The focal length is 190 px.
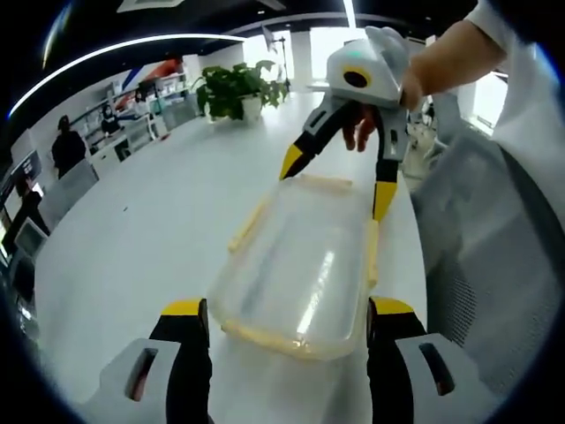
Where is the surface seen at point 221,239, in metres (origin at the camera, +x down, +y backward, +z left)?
(0.037, -0.249, 0.092)

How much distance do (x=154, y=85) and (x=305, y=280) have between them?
14.008 feet

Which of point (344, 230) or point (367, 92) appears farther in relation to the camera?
point (344, 230)

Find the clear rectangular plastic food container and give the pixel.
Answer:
[299, 269]

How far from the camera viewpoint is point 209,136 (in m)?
0.642

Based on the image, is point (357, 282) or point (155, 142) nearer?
point (357, 282)

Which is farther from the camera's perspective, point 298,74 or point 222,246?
point 298,74

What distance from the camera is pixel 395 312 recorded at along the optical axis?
0.077 metres

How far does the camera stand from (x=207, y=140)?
0.611 m

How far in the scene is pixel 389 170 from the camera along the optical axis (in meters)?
0.161

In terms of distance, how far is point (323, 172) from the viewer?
36.1cm

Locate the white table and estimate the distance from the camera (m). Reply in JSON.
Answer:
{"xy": [133, 230], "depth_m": 0.274}

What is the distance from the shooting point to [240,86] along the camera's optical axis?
56.2cm

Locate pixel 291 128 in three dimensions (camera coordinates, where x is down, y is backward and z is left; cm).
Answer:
(-29.0, -60.0, -1.7)

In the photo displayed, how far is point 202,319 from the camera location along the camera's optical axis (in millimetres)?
80

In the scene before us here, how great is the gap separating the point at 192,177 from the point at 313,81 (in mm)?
5263

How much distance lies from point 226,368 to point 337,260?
0.524 feet

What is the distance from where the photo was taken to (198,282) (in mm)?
199

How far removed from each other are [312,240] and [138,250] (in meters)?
0.281
